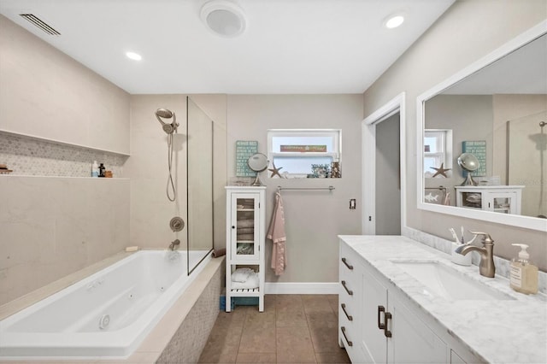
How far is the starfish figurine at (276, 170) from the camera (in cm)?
242.0
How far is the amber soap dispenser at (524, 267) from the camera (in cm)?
78.2
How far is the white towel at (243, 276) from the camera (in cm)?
218.0
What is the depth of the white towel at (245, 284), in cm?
210.5
